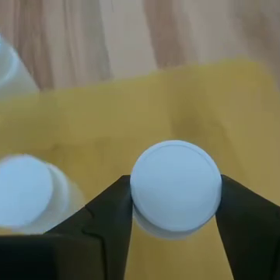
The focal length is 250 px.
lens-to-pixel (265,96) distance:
0.165 m
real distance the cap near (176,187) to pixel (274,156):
0.152 m
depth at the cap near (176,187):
0.095 m
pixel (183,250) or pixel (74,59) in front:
Pixel (183,250)
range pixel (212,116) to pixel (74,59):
0.139 m
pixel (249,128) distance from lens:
0.215 m
